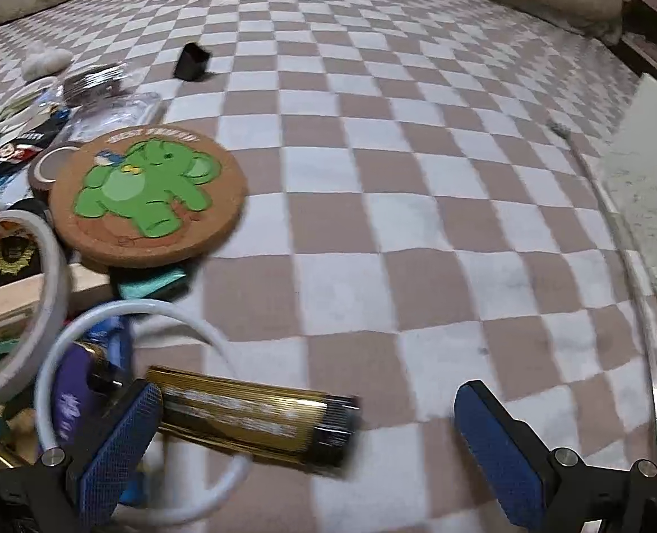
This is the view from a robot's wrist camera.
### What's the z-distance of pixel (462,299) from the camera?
14.8cm.

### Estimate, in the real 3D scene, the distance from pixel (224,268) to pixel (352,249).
I'd say 5.7cm.

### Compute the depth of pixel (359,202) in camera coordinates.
17.3cm or so.

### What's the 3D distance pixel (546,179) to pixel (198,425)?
That's roughly 26.2cm.

